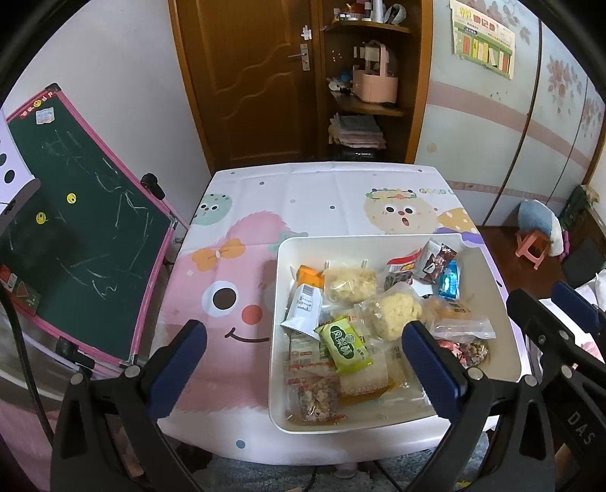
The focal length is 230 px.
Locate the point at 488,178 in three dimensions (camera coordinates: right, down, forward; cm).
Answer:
(112.1, -46.9, 100.0)

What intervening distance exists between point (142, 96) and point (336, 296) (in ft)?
4.16

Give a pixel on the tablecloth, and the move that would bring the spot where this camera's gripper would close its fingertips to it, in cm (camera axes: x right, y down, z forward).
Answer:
(303, 197), offset (0.4, -17.0, 39.0)

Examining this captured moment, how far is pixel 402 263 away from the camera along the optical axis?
0.30m

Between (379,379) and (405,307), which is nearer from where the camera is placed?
(379,379)

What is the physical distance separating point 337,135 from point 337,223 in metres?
0.96

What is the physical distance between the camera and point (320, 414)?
222mm

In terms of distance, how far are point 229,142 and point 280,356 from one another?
1668mm

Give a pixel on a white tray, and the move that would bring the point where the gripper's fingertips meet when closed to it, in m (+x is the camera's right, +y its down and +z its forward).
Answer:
(278,302), offset (-0.027, 0.021, 0.146)

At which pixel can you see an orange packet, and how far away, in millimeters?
[311,274], 364 millimeters

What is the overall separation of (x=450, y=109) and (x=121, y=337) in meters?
1.45

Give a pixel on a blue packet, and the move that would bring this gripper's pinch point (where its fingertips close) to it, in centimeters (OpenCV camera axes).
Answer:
(450, 280), offset (24.4, 0.4, 19.4)

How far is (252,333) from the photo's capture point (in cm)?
33.1

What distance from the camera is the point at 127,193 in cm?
52.8

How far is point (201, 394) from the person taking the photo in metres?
0.27

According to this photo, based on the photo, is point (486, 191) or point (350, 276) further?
point (486, 191)

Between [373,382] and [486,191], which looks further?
[486,191]

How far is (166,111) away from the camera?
984mm

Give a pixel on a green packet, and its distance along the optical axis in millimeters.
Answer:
[344, 344], 257 millimeters

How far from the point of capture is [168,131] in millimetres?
1047

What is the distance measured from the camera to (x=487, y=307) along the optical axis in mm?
259

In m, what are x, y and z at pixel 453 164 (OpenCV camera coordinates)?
(0.803, -0.489, 0.965)
